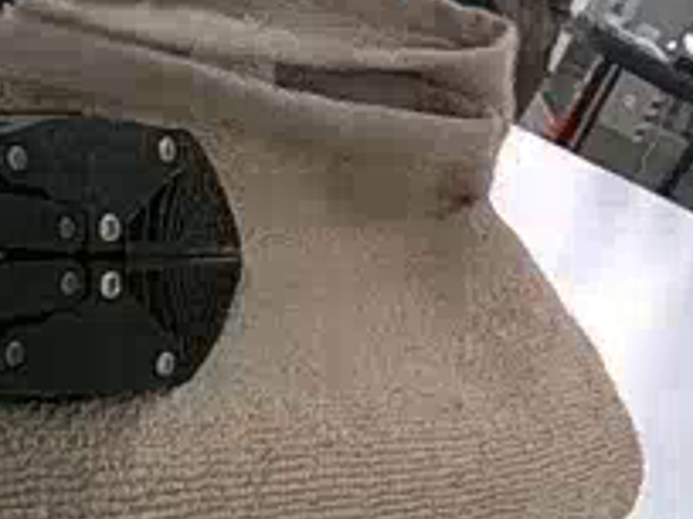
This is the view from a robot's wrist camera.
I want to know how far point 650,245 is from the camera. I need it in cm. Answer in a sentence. Point 650,245 sits 59.7 cm from the camera.
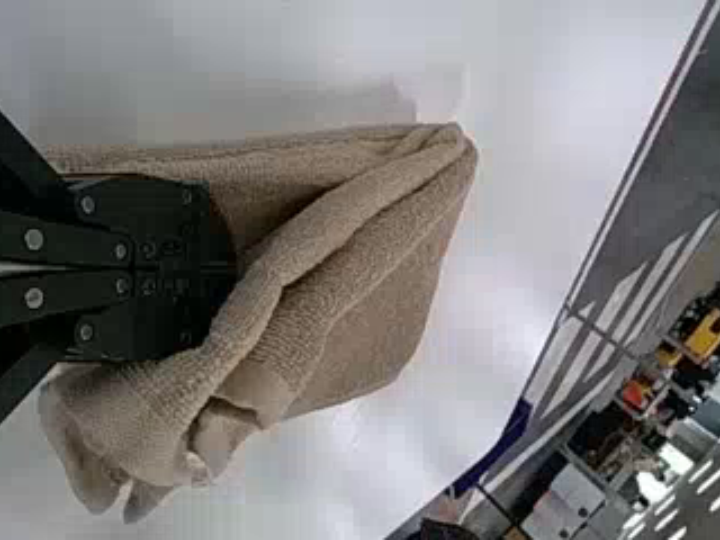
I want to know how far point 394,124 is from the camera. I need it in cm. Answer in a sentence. Point 394,124 sits 27.4 cm from the camera.
